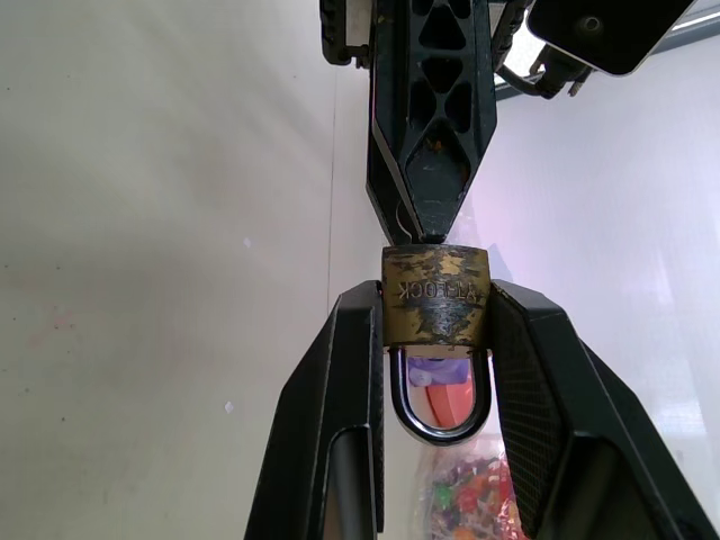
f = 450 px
**Question:** Figure out the depth difference between the point at (447, 329) and the closer point at (551, 371)
**Answer:** 2.6 cm

**Question:** Checking: how far is the point at (329, 414) from my camera right now?
**Answer:** 6.2 cm

**Question:** Say how much deeper the point at (124, 485) sits than the point at (423, 219).
**Answer:** 6.5 cm

**Question:** Could you work out the distance between the brass padlock at (435, 295) and the point at (551, 371)?
**Answer:** 3.2 cm

**Question:** Which one is deeper in the image, the point at (550, 26) or the brass padlock at (435, 295)?
**Answer:** the point at (550, 26)

**Question:** Tell me the distance from the viewpoint to the point at (441, 196).
**Answer:** 10.0 cm

